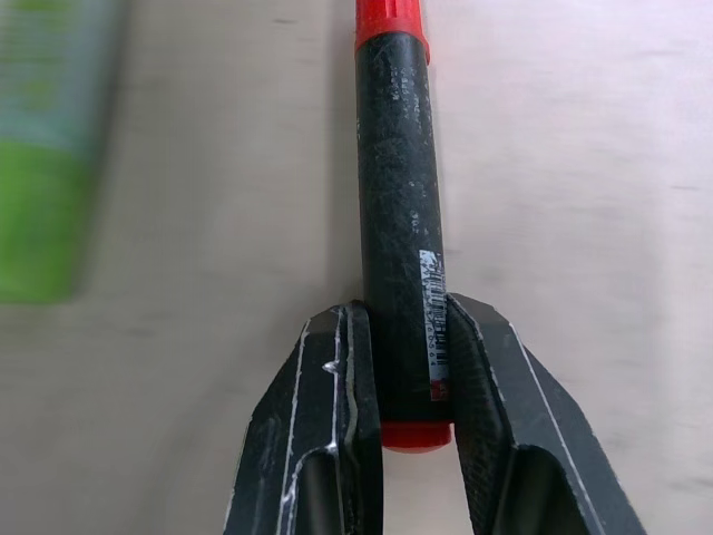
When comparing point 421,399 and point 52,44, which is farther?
point 52,44

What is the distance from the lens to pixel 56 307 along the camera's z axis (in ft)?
0.322

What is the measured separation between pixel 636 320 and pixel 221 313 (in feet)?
0.320

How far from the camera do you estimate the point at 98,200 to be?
10.5 cm

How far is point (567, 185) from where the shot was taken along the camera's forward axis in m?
0.111

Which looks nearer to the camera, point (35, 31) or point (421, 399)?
point (421, 399)

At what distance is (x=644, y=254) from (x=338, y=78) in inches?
3.55

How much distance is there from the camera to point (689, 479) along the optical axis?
0.094 metres

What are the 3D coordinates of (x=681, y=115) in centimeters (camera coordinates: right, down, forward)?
(8.9, -4.1, 11.7)

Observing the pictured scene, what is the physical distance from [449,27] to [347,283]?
7.7 cm

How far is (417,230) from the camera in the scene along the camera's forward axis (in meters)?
0.090

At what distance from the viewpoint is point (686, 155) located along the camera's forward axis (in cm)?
11.4

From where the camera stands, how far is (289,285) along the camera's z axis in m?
0.104

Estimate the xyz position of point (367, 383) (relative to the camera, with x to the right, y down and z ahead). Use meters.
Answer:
(0.002, 0.018, 0.069)

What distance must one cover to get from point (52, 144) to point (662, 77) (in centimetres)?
15.7

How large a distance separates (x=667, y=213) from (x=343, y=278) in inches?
3.29

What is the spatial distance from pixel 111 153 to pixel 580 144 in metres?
0.120

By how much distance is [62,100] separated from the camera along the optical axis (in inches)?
3.94

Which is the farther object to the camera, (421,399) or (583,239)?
(583,239)

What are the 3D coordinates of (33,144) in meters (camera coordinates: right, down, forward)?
(-0.071, -0.028, 0.096)

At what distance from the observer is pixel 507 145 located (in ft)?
0.369
